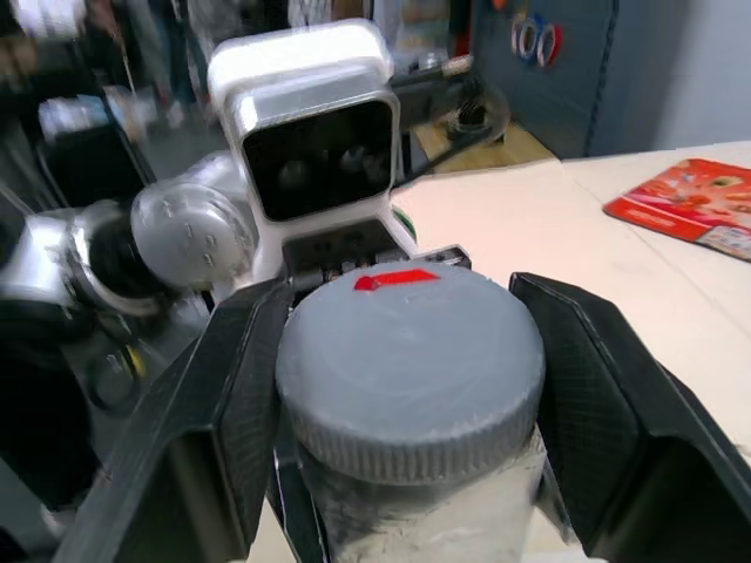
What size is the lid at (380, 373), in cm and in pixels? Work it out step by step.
Physical size ≈ 4.4 cm
Opposite edges: (277, 373), (542, 373)
Apparent size = 542 - 277 = 265 px
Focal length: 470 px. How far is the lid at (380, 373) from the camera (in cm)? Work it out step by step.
Depth = focal length * physical size / apparent size = 470 * 4.4 / 265 = 7.8 cm
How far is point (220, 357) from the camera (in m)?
0.068
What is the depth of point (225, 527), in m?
0.065
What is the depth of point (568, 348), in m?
0.074
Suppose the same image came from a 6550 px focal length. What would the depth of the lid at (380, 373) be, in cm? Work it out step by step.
Depth = focal length * physical size / apparent size = 6550 * 4.4 / 265 = 108.8 cm
